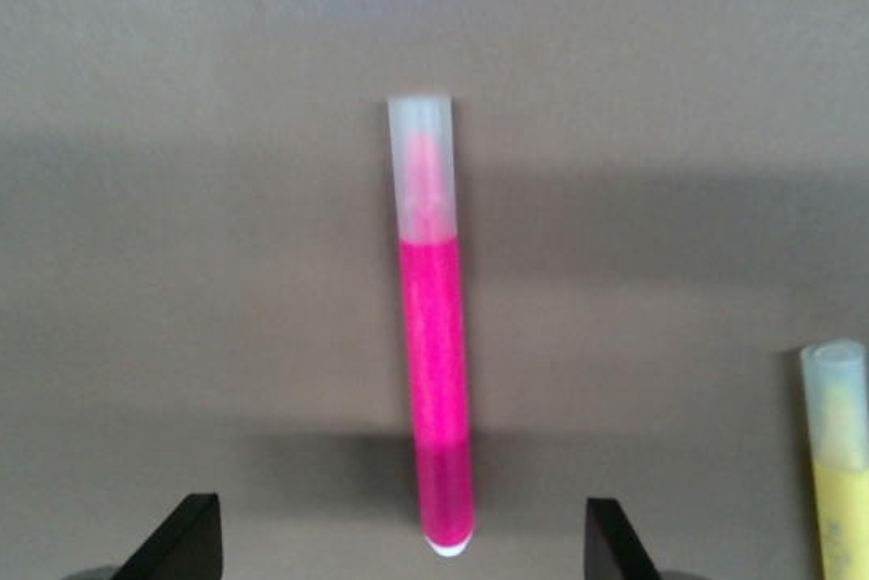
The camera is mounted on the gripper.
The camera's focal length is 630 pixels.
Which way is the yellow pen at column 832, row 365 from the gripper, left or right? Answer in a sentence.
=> To bring the tool in line with the yellow pen at column 832, row 365, nudge it right.
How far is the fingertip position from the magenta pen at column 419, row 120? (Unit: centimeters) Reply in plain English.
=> Distance from the fingertips to the magenta pen at column 419, row 120: 10.1 cm.
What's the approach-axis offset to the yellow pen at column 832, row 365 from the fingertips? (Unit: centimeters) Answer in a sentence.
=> Moving straight along its axis, the tool tip reaches the level of the yellow pen at column 832, row 365 after 0.9 cm.
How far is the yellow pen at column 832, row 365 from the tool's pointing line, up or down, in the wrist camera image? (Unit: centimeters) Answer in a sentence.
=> Looking through the wrist camera, the vertical separation between the gripper's forward line and the yellow pen at column 832, row 365 is 3.7 cm up.
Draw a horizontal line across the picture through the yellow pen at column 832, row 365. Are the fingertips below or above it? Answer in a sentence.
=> The fingertips appear below the yellow pen at column 832, row 365 in the picture.
